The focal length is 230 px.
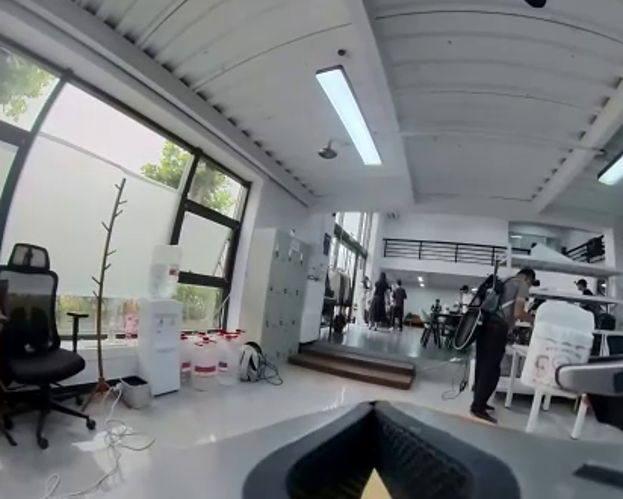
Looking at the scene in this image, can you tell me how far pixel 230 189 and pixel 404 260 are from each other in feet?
13.039

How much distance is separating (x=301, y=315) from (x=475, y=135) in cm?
326.3

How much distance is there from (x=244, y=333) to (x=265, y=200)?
189.4cm

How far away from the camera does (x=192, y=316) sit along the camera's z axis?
2841 millimetres

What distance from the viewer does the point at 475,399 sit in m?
1.622

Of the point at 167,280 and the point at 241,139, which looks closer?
the point at 167,280

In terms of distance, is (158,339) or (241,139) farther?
(241,139)

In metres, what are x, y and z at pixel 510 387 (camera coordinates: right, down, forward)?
(2.200, 1.531, 1.622)

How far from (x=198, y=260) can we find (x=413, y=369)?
128.63 inches

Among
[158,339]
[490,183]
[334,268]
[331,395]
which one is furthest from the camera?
[334,268]

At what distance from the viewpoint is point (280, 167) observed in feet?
11.596

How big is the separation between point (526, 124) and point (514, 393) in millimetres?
3313

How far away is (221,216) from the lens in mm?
3185

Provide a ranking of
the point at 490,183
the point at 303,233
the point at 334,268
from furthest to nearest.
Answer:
the point at 334,268 > the point at 303,233 > the point at 490,183

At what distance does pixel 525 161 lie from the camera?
1.887m

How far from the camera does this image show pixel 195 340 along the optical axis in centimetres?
213.2

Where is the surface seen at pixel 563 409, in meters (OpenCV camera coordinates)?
(2.789, 1.747, 1.153)

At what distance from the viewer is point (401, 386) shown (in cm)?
233.1

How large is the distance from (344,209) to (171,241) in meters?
2.683

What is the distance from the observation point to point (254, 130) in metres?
2.831

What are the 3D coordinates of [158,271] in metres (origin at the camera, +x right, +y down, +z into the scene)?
(-1.336, 0.146, 1.885)

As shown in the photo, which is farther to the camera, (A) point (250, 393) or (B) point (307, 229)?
(B) point (307, 229)

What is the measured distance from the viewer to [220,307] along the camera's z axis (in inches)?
124.09
